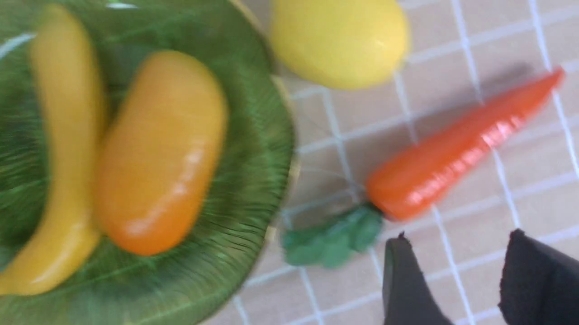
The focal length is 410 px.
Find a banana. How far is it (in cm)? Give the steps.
Location: (61, 245)
Endpoints: (45, 291), (81, 24)
Apparent size = sqrt((81 - 45)^2 + (291 - 24)^2) = 269 px
Physical size: about 16.2 cm
Distance = focal length * physical size / apparent size = 410 * 16.2 / 269 = 24.7 cm
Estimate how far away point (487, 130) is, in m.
0.251
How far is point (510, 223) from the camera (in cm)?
27.8
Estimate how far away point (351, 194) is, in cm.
28.2
